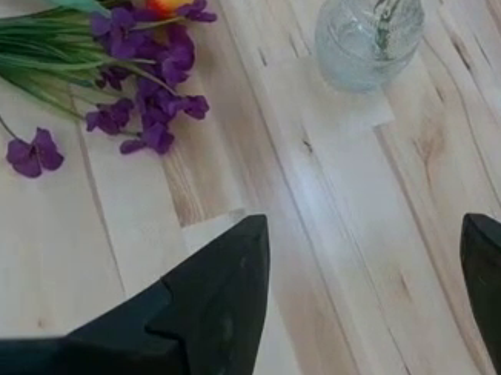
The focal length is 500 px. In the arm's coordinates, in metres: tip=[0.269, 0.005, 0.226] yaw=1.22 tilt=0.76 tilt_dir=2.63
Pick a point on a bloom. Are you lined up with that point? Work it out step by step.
Bloom: at (34, 157)
Spot straight below the gripper: (280, 313)
Error right in the picture ~ -0.165 m
Error up in the picture ~ 0.093 m
Picture right, in the arm's axes = (cos(yaw), sin(yaw)) = (cos(1.22), sin(1.22)) = (0.344, 0.939)
Picture up, in the arm's axes = (-sin(yaw), cos(yaw)) = (-0.939, 0.344)
Move = error right * picture right + error up * picture up = -0.165 * (0.344, 0.939) + 0.093 * (-0.939, 0.344) = (-0.144, -0.123) m
Target = tip + move = (0.269, 0.005) + (-0.144, -0.123) = (0.125, -0.118) m
Length of the move = sqrt((-0.144)**2 + (-0.123)**2) = 0.189 m
Lined up (within 0.02 m)? 0.189 >= 0.02, so no
